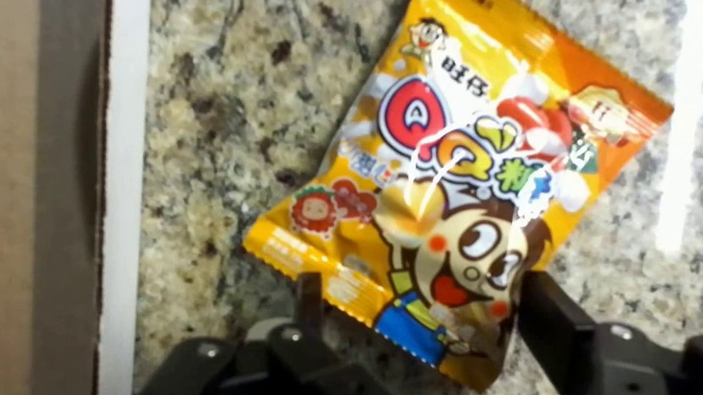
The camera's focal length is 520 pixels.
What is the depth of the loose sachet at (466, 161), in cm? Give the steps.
True span ≈ 10.0 cm
Opposite edges: (360, 322), (554, 29)
Span in pixels = √((554 - 360)² + (322 - 29)²) = 351 px
Distance = focal length · true span / span in pixels = 520 · 10.0 / 351 = 14.8 cm
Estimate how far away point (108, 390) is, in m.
0.152
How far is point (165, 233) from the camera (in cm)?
17.8
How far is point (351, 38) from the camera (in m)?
0.173
